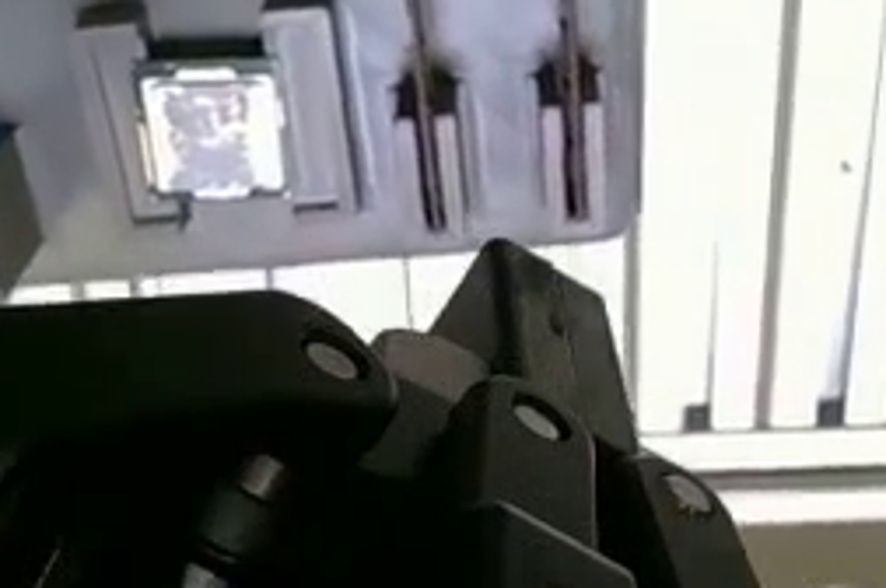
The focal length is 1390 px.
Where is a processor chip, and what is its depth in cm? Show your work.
Position in the image: (211, 120)
Endpoints: (143, 134), (283, 129)
Size in the image = √((283 − 143)² + (134 − 129)²) = 140 px
Actual size ≈ 3.5 cm
Depth = focal length × actual size ÷ size in the image = 1390 × 3.5 ÷ 140 = 34.8 cm
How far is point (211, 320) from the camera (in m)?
0.109
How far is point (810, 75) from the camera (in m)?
0.356
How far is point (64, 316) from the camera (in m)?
0.100
